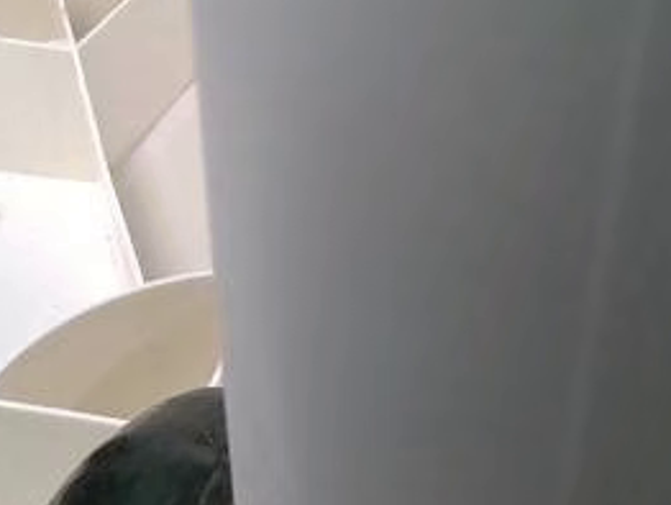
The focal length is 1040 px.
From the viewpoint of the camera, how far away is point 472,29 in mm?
45

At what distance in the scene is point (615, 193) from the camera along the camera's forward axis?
1.80 inches

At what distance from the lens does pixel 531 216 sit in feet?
0.155

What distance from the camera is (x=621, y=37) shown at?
43 millimetres

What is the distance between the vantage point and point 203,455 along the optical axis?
7.1cm

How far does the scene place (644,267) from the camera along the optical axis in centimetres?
4.7

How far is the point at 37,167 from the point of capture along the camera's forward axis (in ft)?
0.803

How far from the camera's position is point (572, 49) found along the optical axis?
4.4cm

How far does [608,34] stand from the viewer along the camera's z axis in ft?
0.142
